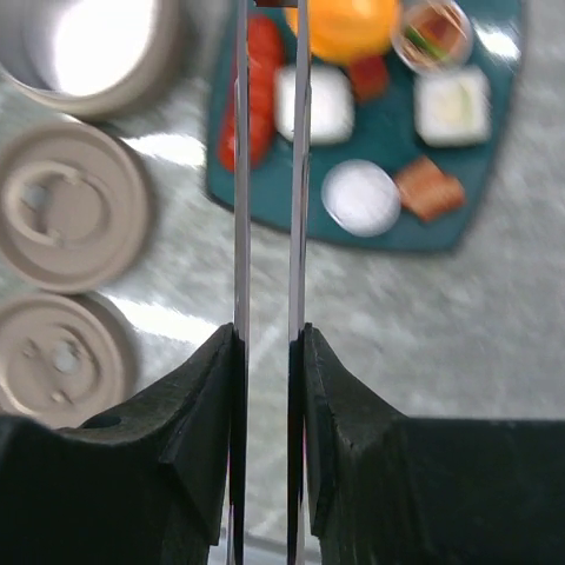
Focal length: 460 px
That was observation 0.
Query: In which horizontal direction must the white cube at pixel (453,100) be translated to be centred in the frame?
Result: Left
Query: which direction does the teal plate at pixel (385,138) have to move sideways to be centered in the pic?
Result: Left
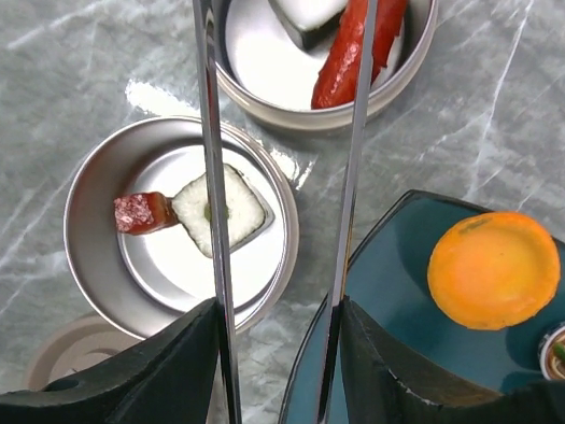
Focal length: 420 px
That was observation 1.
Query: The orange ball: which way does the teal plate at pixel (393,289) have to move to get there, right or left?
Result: Right
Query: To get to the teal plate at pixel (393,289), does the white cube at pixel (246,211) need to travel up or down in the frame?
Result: Down
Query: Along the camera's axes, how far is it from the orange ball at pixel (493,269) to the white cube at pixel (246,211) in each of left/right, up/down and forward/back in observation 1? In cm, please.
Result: Left by 12.5 cm / up by 3.0 cm / forward by 1.0 cm
